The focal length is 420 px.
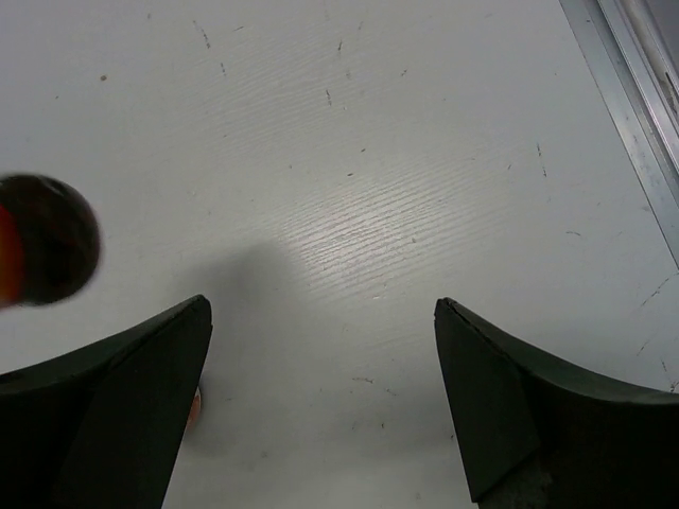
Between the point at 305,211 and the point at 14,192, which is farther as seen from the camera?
the point at 305,211

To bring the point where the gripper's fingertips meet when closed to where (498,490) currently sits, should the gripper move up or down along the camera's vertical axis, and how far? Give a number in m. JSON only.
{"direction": "down", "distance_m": 0.035}

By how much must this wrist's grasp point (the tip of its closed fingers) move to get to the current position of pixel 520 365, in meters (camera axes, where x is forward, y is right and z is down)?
(-0.063, 0.044, 0.005)

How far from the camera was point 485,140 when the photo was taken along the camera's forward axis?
0.31 m

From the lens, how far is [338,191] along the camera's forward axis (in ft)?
1.10

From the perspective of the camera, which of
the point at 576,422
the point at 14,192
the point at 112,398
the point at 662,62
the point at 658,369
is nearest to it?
the point at 576,422

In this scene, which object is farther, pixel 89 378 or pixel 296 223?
pixel 296 223

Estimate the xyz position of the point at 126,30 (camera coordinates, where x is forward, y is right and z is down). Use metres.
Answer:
(0.393, -0.204, -0.221)

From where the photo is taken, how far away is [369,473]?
0.31 meters

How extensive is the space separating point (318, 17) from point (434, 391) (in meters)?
0.32

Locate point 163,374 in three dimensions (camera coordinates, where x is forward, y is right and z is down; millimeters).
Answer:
(109, -47, 30)

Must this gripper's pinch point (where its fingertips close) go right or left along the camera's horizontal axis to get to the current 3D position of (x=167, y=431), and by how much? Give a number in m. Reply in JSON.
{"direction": "left", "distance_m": 0.040}

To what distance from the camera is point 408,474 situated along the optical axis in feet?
1.00

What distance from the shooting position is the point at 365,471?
0.31 meters

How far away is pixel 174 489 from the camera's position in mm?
347

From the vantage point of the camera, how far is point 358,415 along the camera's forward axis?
31.7 cm

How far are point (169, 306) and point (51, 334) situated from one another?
12.9cm

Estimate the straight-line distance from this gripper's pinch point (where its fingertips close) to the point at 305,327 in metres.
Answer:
0.19

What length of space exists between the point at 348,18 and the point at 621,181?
0.25 meters

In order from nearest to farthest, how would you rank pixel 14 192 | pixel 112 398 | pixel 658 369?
pixel 112 398 → pixel 14 192 → pixel 658 369

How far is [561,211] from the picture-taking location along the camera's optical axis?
29.5cm

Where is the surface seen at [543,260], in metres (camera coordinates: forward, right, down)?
(0.296, 0.146, 0.000)

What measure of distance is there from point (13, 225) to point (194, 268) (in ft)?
0.64

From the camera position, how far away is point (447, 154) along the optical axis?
31.7cm

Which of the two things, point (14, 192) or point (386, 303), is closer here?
point (14, 192)

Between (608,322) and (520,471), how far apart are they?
0.826 feet

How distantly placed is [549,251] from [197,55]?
340 mm
